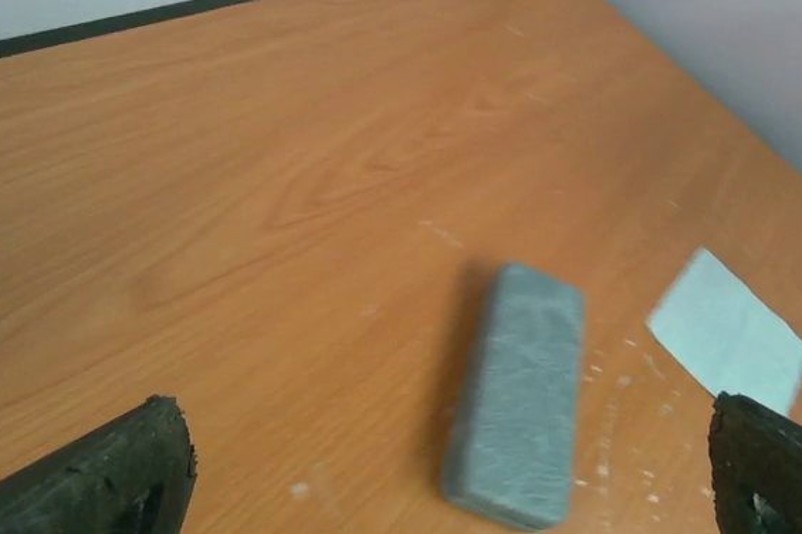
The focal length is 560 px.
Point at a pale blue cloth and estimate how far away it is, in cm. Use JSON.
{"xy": [726, 337], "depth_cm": 48.2}
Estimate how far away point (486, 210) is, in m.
0.46
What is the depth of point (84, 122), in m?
0.36
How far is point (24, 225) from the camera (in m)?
0.32
